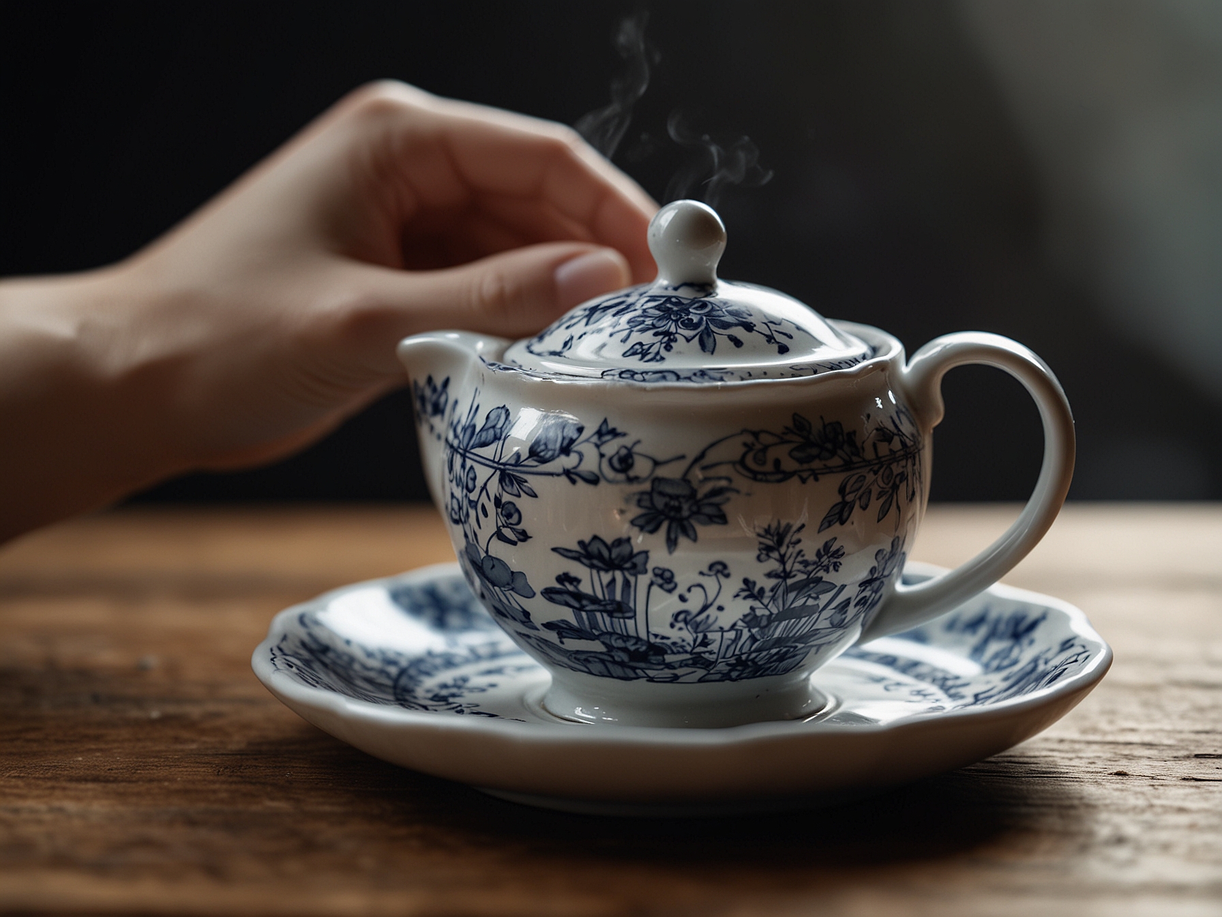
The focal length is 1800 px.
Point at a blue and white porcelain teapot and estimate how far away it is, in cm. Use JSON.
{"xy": [702, 484], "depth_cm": 32.1}
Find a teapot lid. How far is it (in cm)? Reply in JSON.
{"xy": [691, 322], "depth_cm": 34.1}
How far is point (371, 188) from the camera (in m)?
0.474
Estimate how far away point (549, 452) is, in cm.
32.9
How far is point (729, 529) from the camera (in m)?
0.322
